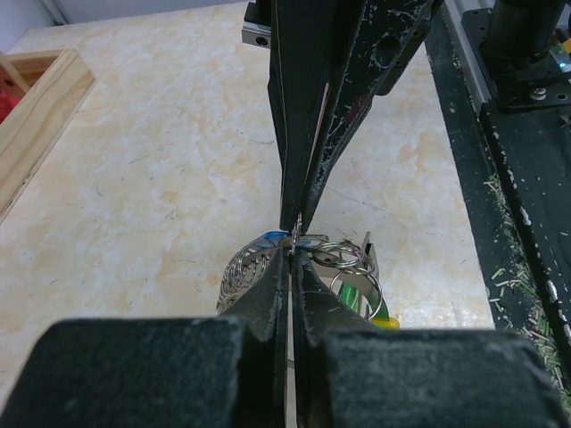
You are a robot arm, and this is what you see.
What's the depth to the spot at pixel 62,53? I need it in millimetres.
Roughly 460 mm.

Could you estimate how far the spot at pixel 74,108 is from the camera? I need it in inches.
Roughly 18.3 in from the viewpoint.

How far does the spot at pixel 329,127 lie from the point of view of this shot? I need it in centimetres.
About 12.7 cm from the camera.

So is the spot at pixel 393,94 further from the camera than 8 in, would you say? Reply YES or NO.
YES

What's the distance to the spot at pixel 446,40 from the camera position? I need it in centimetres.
Estimated at 46.0 cm.

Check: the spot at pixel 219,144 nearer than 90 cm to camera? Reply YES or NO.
YES

